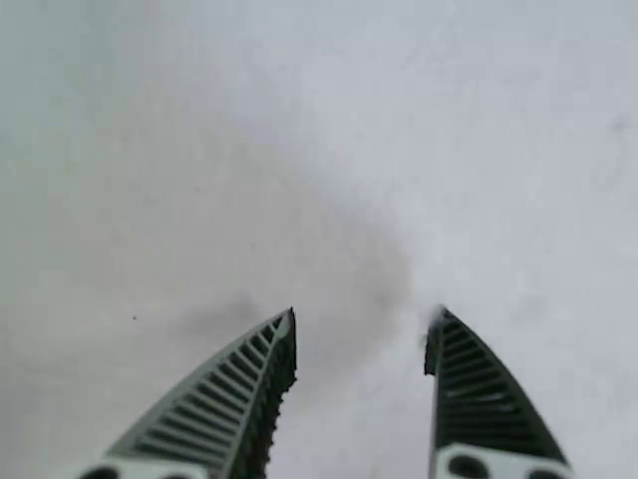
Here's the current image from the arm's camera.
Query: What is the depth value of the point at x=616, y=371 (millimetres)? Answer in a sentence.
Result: That's 147 millimeters.
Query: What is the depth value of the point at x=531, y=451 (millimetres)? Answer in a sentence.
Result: That's 81 millimeters.
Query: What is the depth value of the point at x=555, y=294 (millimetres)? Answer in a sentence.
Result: That's 144 millimeters.
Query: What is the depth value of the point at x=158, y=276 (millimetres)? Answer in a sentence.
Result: That's 132 millimeters.
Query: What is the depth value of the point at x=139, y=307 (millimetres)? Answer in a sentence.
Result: That's 132 millimeters.
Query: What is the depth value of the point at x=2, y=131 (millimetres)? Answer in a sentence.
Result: That's 127 millimeters.
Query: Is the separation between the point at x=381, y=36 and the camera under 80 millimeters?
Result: Nope
